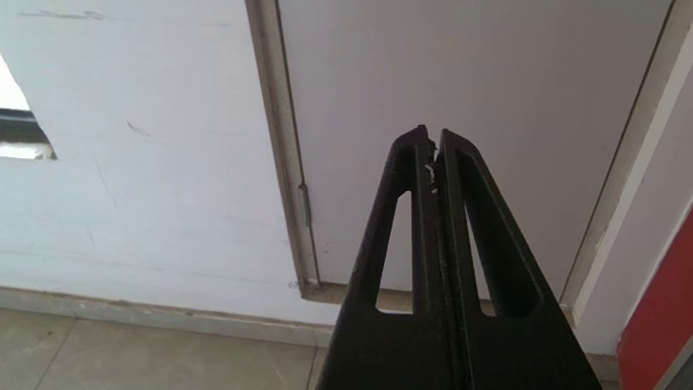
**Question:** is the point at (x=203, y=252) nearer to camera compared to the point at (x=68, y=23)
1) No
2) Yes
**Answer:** 1

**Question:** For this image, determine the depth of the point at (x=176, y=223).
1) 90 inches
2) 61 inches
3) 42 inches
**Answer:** 3

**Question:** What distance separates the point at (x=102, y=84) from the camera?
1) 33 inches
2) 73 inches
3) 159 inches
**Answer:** 1

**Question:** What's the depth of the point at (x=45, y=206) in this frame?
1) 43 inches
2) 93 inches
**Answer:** 1

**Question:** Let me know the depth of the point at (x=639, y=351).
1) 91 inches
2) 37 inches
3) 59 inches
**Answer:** 2

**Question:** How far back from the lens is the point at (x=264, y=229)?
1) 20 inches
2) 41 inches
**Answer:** 2

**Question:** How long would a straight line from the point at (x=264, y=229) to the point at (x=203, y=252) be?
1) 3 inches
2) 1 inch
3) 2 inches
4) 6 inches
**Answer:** 4

